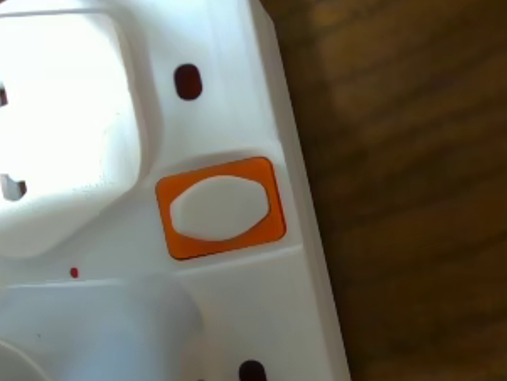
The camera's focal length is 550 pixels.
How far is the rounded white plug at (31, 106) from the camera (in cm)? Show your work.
Physical size ≈ 4.4 cm
Edges: (11, 16), (62, 240)
Size in pixels = √((62 - 11)² + (240 - 16)²) = 230 px
Depth = focal length × physical size / size in pixels = 550 × 4.4 / 230 = 10.5 cm
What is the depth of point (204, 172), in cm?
9.9
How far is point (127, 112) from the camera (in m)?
0.097
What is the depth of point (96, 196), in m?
0.102
